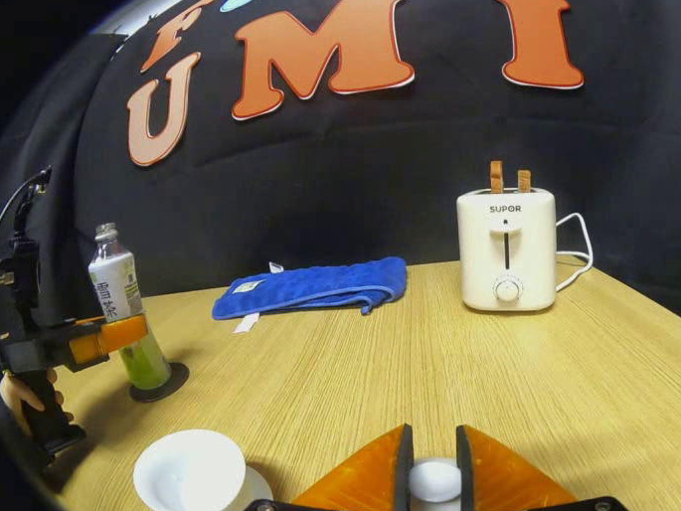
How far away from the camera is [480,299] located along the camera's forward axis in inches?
14.82

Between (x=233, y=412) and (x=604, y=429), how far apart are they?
313mm

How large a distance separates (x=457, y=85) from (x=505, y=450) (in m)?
0.621

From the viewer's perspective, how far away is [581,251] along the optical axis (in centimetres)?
52.6

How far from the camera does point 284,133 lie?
0.608m

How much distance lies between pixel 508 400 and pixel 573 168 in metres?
0.539

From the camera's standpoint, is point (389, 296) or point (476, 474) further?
point (389, 296)

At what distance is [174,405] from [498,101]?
717 millimetres

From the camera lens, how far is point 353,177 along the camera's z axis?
0.611 meters

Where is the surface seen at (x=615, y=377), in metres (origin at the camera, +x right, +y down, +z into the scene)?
(0.223, 0.112, 0.171)

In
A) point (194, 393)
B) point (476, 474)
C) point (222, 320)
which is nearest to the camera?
point (476, 474)

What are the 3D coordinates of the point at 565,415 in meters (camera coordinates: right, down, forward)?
(0.153, 0.129, 0.157)

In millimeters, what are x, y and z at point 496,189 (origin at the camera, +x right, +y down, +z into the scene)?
(221, -116, 418)

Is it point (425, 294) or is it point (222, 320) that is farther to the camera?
point (222, 320)

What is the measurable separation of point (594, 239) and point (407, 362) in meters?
0.531

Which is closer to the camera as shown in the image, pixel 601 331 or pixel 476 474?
pixel 476 474

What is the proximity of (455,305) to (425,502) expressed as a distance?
1.217ft

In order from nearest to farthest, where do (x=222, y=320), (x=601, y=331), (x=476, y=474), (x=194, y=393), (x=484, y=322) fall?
1. (x=476, y=474)
2. (x=601, y=331)
3. (x=194, y=393)
4. (x=484, y=322)
5. (x=222, y=320)

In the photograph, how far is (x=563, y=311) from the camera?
12.67 inches

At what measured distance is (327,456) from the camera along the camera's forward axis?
0.609 feet

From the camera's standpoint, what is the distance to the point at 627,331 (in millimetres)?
228

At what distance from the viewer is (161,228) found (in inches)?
30.13

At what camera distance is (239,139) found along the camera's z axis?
633mm
